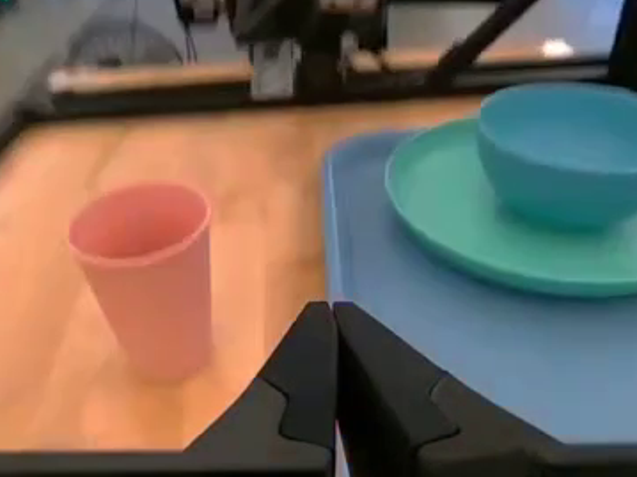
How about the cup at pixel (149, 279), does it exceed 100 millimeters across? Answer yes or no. No.
